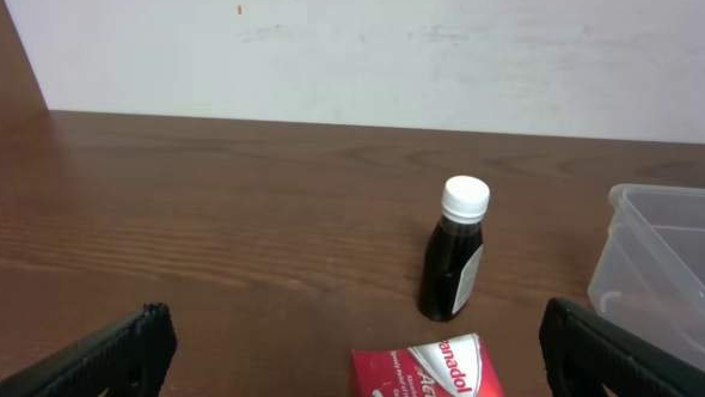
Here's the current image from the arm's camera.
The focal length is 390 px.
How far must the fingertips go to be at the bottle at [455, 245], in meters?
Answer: 0.188
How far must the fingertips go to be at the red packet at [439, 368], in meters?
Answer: 0.164
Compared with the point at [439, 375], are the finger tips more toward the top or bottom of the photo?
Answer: top
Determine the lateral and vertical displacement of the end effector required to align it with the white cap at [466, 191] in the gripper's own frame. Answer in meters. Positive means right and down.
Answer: 0.078, 0.046
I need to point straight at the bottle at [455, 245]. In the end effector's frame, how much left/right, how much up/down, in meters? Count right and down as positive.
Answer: 0.075, 0.085
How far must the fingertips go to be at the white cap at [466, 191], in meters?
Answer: 0.181
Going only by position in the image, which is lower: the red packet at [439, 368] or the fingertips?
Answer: the red packet at [439, 368]
